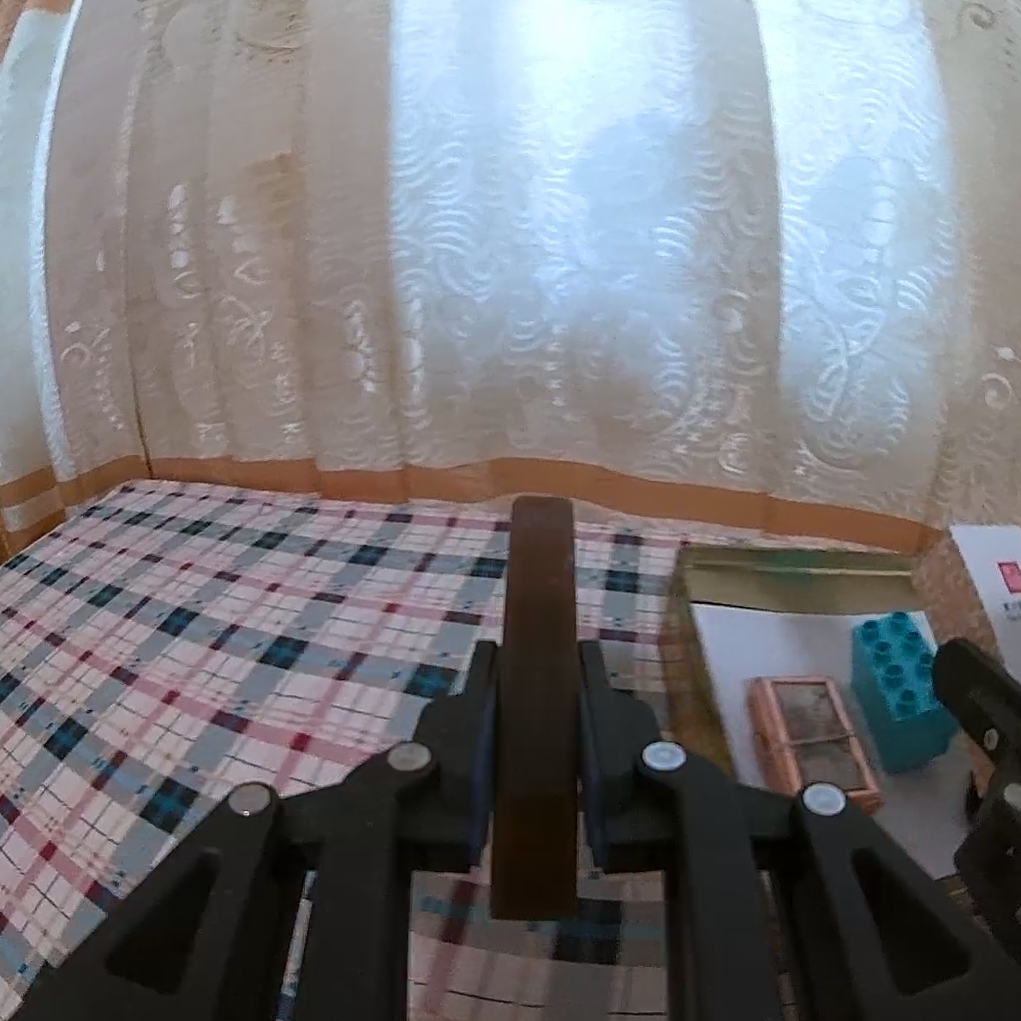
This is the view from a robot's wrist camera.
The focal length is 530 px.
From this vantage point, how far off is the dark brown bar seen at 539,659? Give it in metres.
I'd estimate 0.106 m.
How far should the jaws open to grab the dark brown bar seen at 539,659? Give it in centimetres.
Somewhere near 1.6 cm.
